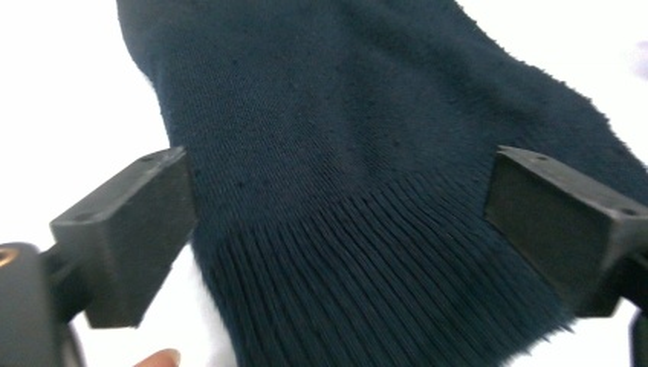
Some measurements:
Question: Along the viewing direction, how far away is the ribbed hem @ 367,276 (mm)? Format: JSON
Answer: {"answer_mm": 88}

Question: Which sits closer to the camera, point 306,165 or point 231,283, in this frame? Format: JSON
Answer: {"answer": "point 231,283"}

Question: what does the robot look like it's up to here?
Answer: handling a piece of clothing

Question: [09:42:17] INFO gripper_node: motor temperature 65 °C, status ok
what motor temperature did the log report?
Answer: 65 °c

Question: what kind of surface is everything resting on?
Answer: it's a plain, bright white surface.

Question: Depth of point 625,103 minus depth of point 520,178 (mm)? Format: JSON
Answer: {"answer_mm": 150}

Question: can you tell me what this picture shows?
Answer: a dark navy knit garment with a ribbed edge lies on a white surface between two dark gripper fingers, with what looks like a bit of a fingertip at the bottom.

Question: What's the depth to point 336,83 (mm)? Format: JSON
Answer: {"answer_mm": 181}

